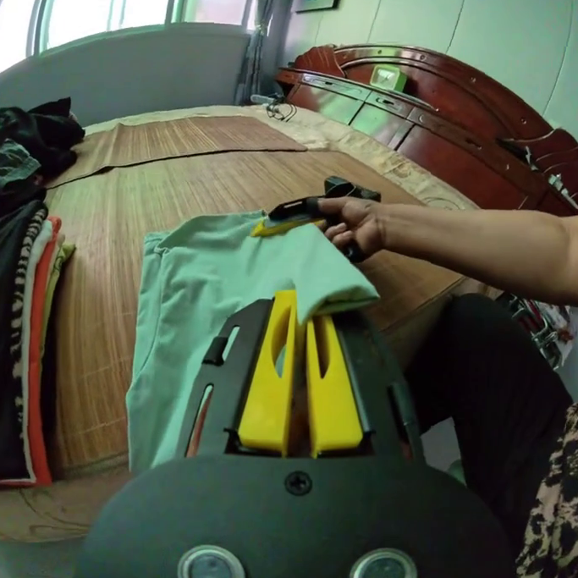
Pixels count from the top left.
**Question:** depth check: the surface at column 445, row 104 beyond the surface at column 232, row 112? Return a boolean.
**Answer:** False

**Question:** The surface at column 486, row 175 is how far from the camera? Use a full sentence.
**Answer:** The distance from the camera to the surface at column 486, row 175 is 32.6in.

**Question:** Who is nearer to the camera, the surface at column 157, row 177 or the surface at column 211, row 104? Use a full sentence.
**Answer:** Looking at the surface at column 157, row 177 and the surface at column 211, row 104, what sits nearer the lens is the surface at column 157, row 177.

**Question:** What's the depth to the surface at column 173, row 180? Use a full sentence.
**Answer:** The distance from the camera to the surface at column 173, row 180 is 26.7in.

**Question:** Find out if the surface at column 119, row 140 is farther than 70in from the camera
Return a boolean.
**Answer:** False

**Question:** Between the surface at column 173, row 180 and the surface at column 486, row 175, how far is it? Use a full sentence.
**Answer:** In the real scene, the surface at column 486, row 175 and the surface at column 173, row 180 are separated by 52.6in, point to point.

